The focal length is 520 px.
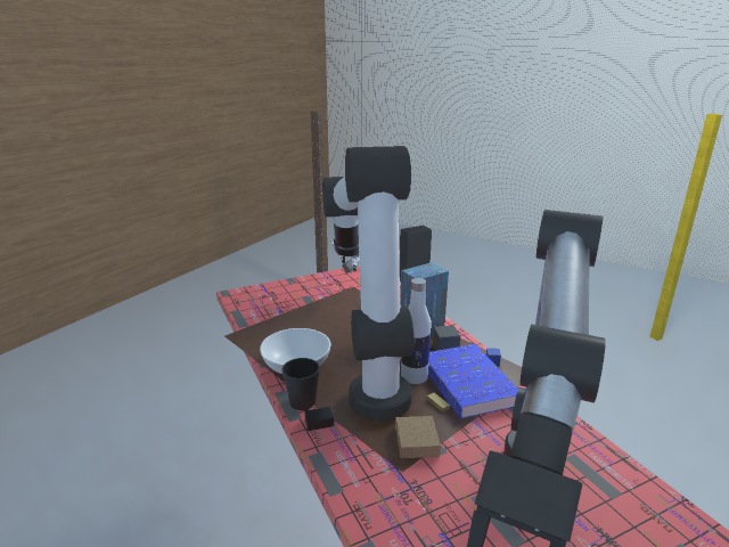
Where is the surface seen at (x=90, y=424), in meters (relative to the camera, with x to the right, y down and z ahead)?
(-1.244, 0.685, 2.365)

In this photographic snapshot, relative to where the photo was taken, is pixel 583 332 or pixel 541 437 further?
pixel 583 332

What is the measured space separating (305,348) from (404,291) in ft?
0.897

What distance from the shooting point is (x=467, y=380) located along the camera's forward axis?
42.88 inches

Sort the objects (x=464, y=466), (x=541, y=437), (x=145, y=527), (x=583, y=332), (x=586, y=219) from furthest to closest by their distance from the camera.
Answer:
(x=145, y=527) → (x=464, y=466) → (x=586, y=219) → (x=583, y=332) → (x=541, y=437)

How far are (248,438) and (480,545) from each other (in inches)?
75.14

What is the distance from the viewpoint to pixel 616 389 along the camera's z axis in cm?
261.5

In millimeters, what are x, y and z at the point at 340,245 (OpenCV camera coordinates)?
(-64, -73, 1362)

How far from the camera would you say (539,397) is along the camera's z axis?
0.565m

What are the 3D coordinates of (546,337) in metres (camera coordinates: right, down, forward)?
(0.202, 0.072, 0.581)

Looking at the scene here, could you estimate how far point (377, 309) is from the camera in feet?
3.143

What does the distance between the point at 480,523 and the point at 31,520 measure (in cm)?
199.4

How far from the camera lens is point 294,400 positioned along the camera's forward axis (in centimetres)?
103.3

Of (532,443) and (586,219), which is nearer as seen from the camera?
(532,443)

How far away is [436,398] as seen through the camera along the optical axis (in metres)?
1.064

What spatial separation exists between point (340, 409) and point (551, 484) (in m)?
0.579

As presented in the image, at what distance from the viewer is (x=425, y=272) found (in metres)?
1.243

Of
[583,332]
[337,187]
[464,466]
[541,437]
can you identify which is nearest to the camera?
[541,437]

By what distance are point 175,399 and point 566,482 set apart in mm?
2340

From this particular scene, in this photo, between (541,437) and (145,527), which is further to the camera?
(145,527)

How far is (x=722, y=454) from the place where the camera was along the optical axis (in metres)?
2.201

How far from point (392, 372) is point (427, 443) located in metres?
0.151

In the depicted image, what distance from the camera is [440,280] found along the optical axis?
49.16 inches
